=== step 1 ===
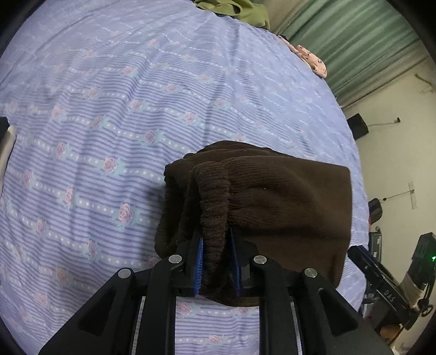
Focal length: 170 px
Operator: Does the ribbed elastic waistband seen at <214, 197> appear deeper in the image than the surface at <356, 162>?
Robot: No
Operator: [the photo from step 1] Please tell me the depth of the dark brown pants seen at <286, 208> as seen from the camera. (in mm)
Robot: Estimated at 130 millimetres.
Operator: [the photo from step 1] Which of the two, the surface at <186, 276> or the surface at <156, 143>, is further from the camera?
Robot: I think the surface at <156, 143>.
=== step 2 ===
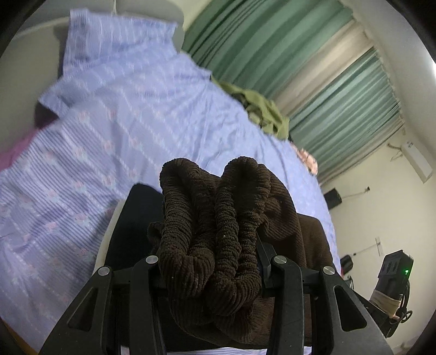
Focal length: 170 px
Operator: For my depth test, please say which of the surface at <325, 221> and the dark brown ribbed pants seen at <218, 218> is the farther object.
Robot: The surface at <325, 221> is further away.
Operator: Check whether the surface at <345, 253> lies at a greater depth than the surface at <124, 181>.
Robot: Yes
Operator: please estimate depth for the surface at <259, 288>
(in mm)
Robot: Roughly 67 millimetres from the viewpoint.
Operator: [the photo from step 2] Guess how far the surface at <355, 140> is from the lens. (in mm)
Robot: The camera is 1980 millimetres from the surface at <355, 140>.
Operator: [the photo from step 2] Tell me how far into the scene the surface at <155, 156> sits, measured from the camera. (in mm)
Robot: Its depth is about 372 millimetres.
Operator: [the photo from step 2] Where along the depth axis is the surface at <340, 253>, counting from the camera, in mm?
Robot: Maybe 2085 millimetres.
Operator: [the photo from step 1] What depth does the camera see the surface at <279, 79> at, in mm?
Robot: About 409 millimetres.
